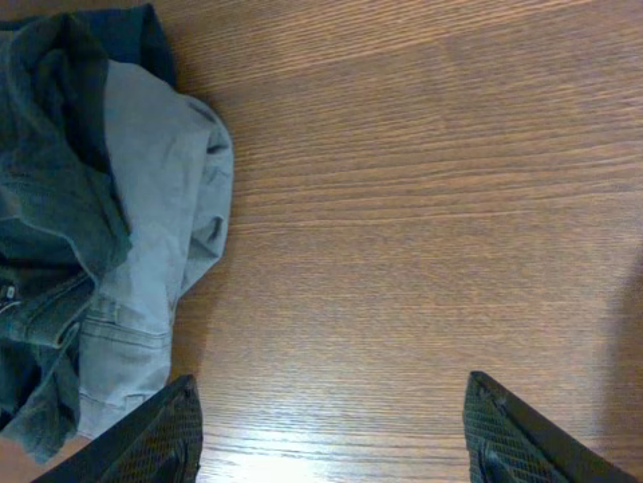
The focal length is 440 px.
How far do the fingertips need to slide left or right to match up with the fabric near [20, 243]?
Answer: Left by 18 centimeters.
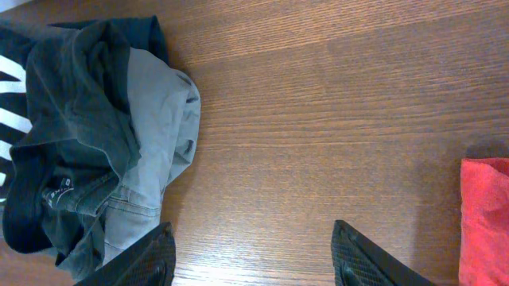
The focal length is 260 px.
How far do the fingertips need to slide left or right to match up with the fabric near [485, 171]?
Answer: Right by 19 centimeters.
